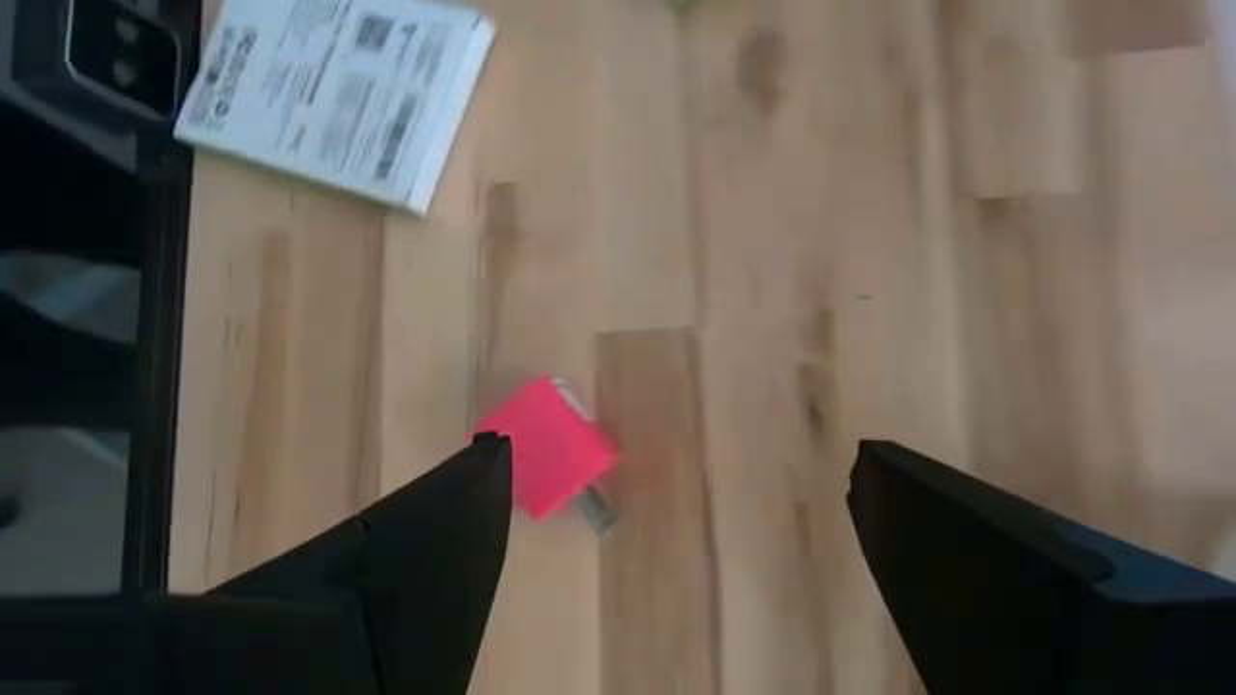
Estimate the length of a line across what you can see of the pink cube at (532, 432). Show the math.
Actual size ≈ 3.9 cm
Edges: (507, 400), (580, 492)
Size in pixels = √((580 − 507)² + (492 − 400)²) = 117 px
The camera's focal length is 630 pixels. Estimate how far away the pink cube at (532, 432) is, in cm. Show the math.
Depth = focal length × actual size ÷ size in pixels = 630 × 3.9 ÷ 117 = 21.0 cm
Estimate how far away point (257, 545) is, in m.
0.250
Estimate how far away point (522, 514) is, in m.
0.235
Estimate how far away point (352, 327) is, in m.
0.255
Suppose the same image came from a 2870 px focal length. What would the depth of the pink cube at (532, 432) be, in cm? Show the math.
Depth = focal length × actual size ÷ size in pixels = 2870 × 3.9 ÷ 117 = 95.7 cm
